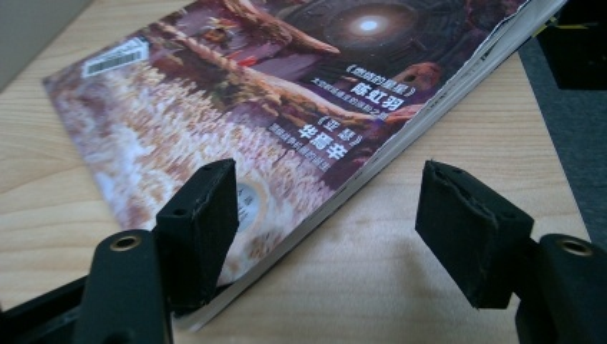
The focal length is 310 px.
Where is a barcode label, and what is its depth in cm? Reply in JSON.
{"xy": [132, 52], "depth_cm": 19.2}
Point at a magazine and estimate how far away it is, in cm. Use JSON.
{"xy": [294, 86], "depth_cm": 15.2}
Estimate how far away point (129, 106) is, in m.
0.163
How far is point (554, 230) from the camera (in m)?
0.111
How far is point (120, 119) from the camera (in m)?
0.158
